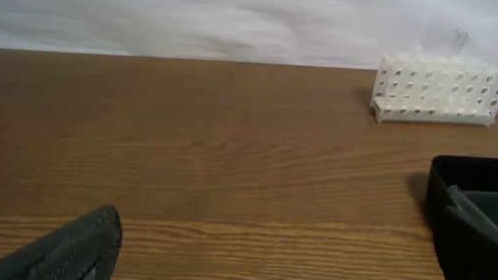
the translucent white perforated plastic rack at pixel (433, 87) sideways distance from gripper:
Right 21.3 centimeters.
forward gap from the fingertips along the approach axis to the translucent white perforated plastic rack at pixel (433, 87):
35.5 centimeters.
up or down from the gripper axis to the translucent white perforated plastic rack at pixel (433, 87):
Down.
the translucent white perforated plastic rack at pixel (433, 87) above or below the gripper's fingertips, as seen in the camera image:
Above.
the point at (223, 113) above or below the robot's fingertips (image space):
Above.
